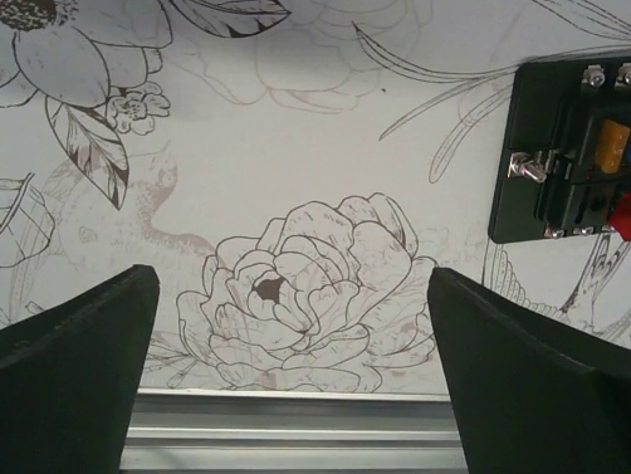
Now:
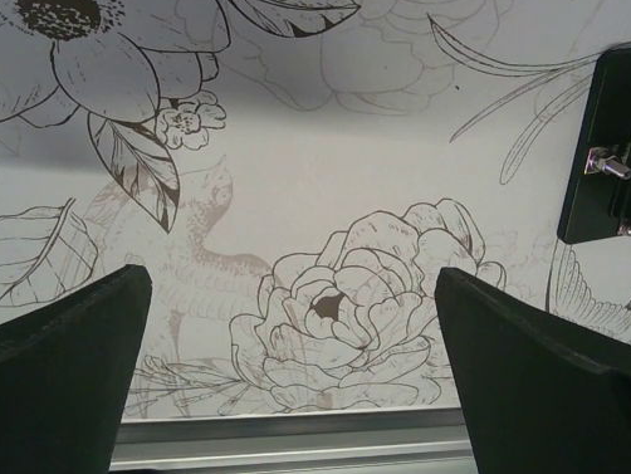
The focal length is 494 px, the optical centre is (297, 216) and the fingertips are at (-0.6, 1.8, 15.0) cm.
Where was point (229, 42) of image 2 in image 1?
[171, 39]
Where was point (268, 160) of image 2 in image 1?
[209, 148]
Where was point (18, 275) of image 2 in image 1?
out of view
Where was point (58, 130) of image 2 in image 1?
[19, 110]
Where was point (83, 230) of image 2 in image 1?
[41, 203]
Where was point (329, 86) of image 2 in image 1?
[264, 83]
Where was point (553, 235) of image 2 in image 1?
[484, 234]
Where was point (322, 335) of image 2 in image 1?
[264, 316]
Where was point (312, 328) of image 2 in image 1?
[254, 309]
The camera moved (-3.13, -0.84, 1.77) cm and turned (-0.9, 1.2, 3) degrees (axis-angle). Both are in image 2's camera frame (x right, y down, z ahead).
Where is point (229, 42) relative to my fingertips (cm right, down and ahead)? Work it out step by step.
Match in image 1: (171, 39)
Lens distortion: small
Corrected for the turn = (171, 39) rotated by (0.9, -1.2, -3) degrees = (150, 36)
Parallax in x = 150 − 229 = -79 px
Pixels from centre = 150 − 297 = -147 px
Depth = (focal length × move right − pixels from centre × move ahead) ÷ parallax = (494 × (-3.13) − (-147) × 1.77) ÷ (-79) = (-1546.22 − (-260.19)) ÷ (-79) = -1286.03 ÷ (-79) = 16.3 cm
Right of the camera = (x − centre x) × depth ÷ focal length = (229 − 297) × 16.3 ÷ 494 = -2.2 cm
Down from the camera = (y − centre y) × depth ÷ focal length = (42 − 216) × 16.3 ÷ 494 = -5.7 cm
From the fingertips = (right, down, depth) − fingertips = (-2.2, -5.7, 16.3) − (-0.6, 1.8, 15.0) = (-1.6, -7.5, 1.3) cm
Would closing now pinch that exact spot? no
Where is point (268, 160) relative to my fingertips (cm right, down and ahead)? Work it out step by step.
Match in image 1: (209, 148)
Lens distortion: small
Corrected for the turn = (209, 148) rotated by (0.9, -1.2, -3) degrees = (194, 145)
Parallax in x = 194 − 268 = -74 px
Pixels from centre = 194 − 297 = -103 px
Depth = (focal length × move right − pixels from centre × move ahead) ÷ parallax = (494 × (-3.13) − (-103) × 1.77) ÷ (-74) = (-1546.22 − (-182.31)) ÷ (-74) = -1363.91 ÷ (-74) = 18.4 cm
Right of the camera = (x − centre x) × depth ÷ focal length = (268 − 297) × 18.4 ÷ 494 = -1.1 cm
Down from the camera = (y − centre y) × depth ÷ focal length = (160 − 216) × 18.4 ÷ 494 = -2.1 cm
From the fingertips = (right, down, depth) − fingertips = (-1.1, -2.1, 18.4) − (-0.6, 1.8, 15.0) = (-0.5, -3.9, 3.4) cm
Would closing now pinch that exact spot? no
